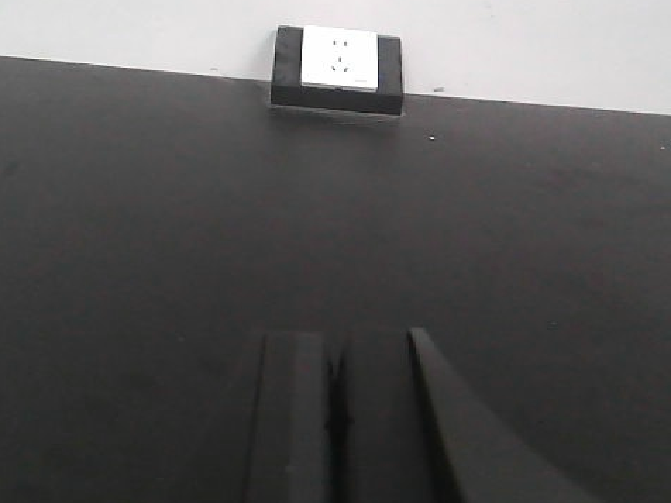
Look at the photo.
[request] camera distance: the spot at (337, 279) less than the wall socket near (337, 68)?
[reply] yes
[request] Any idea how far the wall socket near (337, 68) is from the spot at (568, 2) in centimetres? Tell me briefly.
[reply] Looks like 28.1 centimetres.
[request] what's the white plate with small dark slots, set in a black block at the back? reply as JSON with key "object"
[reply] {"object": "power socket"}
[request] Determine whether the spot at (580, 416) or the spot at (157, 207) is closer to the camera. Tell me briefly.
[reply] The spot at (580, 416) is in front.
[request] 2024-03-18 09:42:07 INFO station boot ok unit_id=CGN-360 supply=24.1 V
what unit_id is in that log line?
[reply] CGN-360
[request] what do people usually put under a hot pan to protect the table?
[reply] A trivet
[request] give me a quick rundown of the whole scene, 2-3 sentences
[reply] A mostly bare black surface fills the view, with a pale wall behind it. A black block holding a white power outlet sits at the back, and there are a few tiny specks on the surface. Dark gripper fingers reach in from the bottom edge.
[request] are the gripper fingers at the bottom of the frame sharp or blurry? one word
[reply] Blurry
